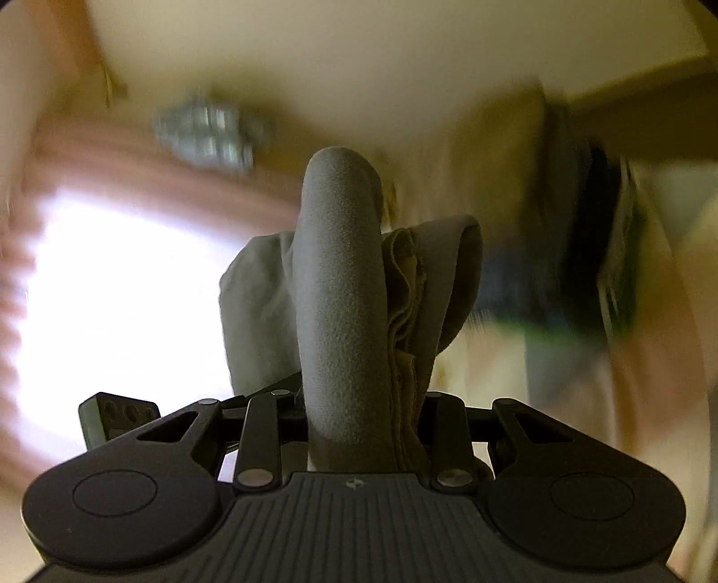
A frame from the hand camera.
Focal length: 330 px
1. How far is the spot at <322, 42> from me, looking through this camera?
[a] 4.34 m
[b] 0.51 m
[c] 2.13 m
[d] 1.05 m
[d]
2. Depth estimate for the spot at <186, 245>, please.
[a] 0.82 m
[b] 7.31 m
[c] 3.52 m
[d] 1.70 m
[d]
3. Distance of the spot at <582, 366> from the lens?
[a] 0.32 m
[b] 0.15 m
[a]
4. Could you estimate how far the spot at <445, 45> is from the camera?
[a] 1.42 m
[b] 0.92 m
[b]
